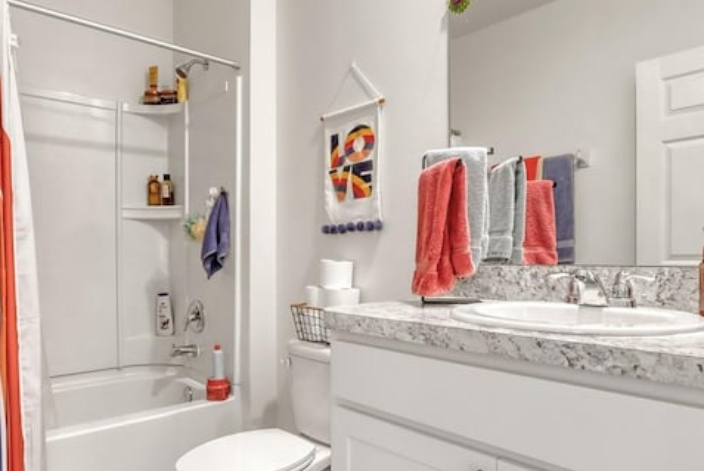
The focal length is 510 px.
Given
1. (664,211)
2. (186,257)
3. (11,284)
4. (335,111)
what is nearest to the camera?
(664,211)

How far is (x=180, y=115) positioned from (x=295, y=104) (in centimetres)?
91

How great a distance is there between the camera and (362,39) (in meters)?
1.98

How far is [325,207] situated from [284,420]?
39.9 inches

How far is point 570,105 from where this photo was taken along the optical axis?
4.66 feet

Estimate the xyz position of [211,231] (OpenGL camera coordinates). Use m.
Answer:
(-0.67, 0.02, -2.37)

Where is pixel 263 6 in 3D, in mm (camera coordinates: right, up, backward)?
(-422, 1080, -2398)

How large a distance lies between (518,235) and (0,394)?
163 cm

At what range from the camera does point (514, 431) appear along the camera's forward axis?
903mm

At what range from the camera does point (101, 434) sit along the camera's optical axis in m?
1.84

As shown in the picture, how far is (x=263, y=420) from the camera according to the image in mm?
2334

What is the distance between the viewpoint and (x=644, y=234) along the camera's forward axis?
1282mm

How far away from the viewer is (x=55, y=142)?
2.56 meters

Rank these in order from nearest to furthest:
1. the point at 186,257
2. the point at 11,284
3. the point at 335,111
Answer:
the point at 11,284
the point at 335,111
the point at 186,257

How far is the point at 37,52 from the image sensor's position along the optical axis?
252cm

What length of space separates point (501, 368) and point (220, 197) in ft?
5.85

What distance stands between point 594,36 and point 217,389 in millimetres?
1930

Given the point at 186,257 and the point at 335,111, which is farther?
the point at 186,257

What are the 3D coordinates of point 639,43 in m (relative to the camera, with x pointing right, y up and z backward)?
(0.71, 0.47, -1.30)

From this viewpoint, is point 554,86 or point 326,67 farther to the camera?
point 326,67

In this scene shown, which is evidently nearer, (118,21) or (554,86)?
(554,86)

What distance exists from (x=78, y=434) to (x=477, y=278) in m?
1.51

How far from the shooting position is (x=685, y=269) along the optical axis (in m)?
1.21
